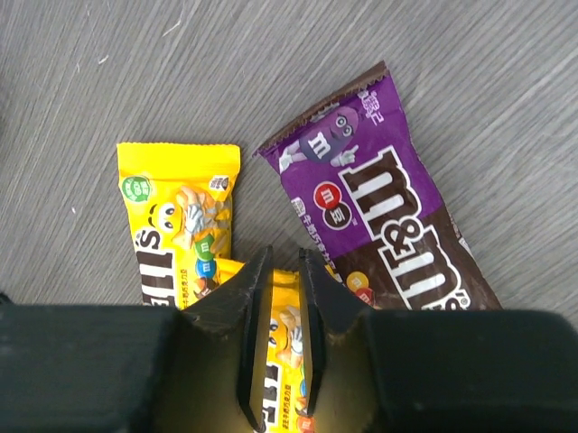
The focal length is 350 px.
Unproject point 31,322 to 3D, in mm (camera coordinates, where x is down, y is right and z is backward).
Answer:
(10, -25, -34)

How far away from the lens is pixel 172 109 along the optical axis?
179mm

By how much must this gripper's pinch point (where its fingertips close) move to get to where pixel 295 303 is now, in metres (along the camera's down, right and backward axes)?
(0.021, 0.005, -0.009)

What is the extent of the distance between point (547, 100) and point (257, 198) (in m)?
0.12

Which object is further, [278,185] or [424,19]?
[278,185]

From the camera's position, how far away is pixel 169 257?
17.0cm

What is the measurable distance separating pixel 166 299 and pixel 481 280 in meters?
0.14

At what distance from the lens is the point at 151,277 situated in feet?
0.57

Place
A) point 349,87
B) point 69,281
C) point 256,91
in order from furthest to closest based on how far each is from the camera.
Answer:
1. point 69,281
2. point 256,91
3. point 349,87

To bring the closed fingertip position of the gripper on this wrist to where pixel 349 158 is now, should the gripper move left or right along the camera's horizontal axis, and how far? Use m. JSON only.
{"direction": "right", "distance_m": 0.026}

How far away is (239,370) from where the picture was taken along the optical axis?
6.9cm

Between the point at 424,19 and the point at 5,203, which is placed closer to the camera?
the point at 424,19

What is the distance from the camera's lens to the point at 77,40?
190 mm

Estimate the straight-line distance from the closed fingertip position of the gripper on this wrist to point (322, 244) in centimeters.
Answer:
1.8

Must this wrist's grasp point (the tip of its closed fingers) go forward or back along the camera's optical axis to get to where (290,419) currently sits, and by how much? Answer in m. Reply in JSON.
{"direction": "forward", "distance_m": 0.021}

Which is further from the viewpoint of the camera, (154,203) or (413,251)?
(154,203)

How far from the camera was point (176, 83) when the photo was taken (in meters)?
0.17

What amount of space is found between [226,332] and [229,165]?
0.12m

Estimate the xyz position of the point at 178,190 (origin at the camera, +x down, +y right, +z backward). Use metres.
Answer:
(-0.012, -0.053, -0.168)

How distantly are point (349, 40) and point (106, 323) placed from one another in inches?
5.61

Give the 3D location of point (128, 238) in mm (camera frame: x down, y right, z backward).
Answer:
(13, -97, -211)

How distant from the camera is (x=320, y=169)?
0.469 feet

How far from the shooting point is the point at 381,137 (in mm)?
132

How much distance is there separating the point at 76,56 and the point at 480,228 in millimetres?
222

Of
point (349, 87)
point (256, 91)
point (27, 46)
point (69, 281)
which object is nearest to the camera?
point (349, 87)

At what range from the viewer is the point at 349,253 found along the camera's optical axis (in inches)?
5.61

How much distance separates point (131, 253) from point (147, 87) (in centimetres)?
9.8
